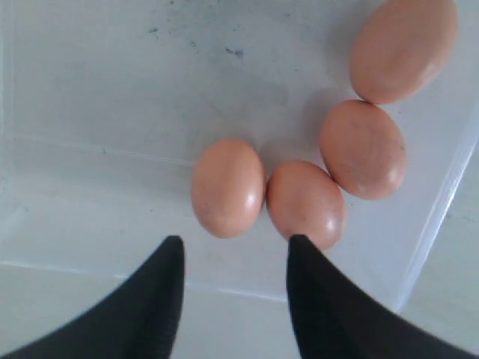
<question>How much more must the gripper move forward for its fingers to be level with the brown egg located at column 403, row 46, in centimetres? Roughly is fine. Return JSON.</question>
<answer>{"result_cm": 8}</answer>
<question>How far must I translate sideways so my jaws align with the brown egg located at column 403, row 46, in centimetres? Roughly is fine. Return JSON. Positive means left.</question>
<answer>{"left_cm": -8}</answer>
